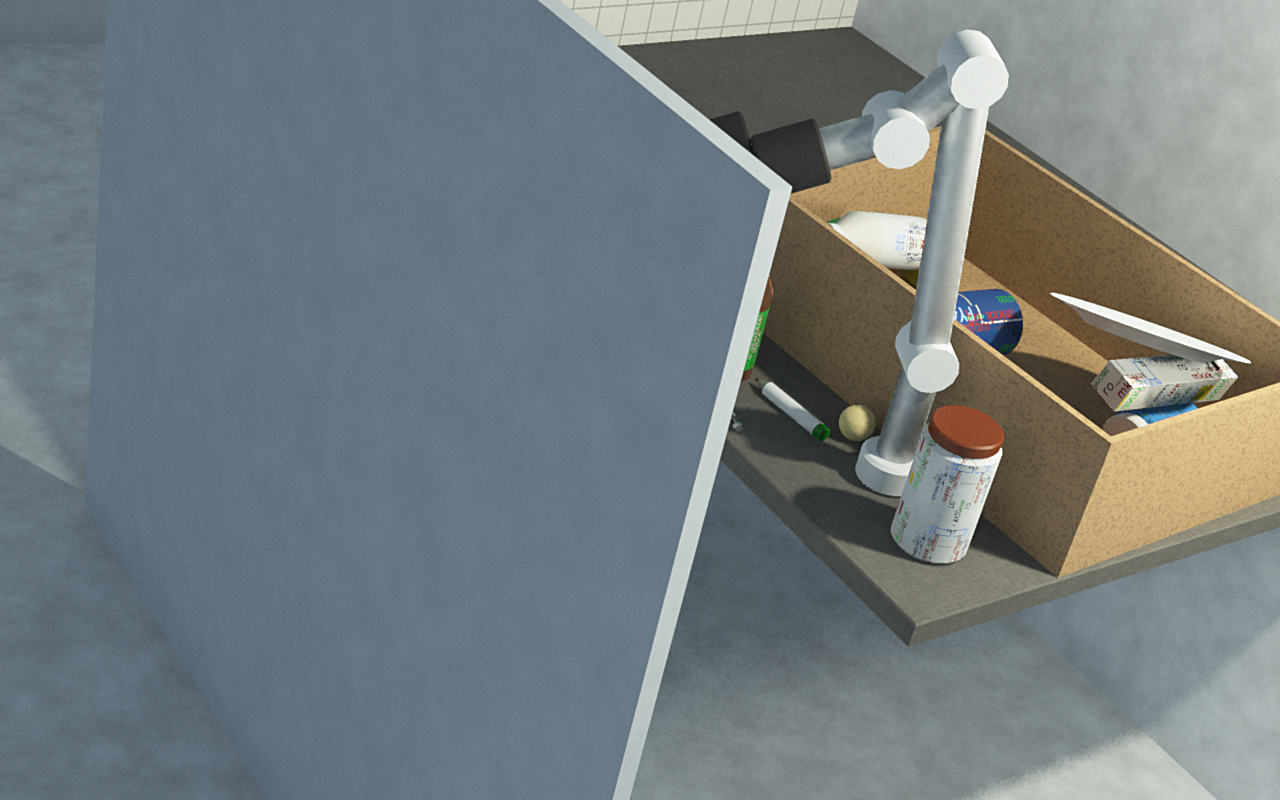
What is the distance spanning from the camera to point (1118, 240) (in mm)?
2309

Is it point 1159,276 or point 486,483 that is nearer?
point 486,483

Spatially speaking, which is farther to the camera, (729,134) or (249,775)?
(249,775)

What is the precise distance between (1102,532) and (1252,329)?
37.8 cm

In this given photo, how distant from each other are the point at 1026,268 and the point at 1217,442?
1.598ft

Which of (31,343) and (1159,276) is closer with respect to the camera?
(1159,276)

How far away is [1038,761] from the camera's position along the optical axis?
9.088ft

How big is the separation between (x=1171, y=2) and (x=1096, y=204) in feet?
1.438

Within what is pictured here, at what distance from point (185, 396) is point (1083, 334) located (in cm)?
112.6

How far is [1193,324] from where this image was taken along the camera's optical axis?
88.41 inches

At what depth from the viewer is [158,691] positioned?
2546 mm

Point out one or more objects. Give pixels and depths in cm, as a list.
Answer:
- ball (857, 422): 207.7 cm
- marker (794, 410): 210.6 cm

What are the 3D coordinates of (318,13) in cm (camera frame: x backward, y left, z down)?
(-192.6, 32.3, -38.8)

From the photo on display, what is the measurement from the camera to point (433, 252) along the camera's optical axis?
5.945 feet

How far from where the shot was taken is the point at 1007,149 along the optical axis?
2420 millimetres

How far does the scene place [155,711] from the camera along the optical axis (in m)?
2.515

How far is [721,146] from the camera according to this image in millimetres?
1421

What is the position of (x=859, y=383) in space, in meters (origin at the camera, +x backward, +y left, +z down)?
(-2.144, -0.245, -0.018)
